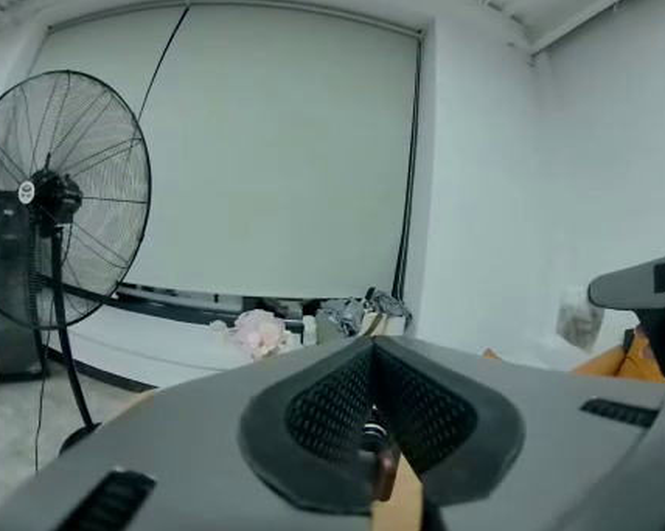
The point at x=243, y=170 is at a depth of 1235 mm.
Taking the point at x=445, y=56 as the reference, the point at x=529, y=170 is farther away by 176 mm.
Measured in 3D, the distance from the point at x=446, y=117 to the point at x=159, y=187 is 1726 mm.
The z-distance from the camera to the point at x=497, y=142 is 1129 mm.
Measured from the camera, the point at x=417, y=277 is 1282 mm away.
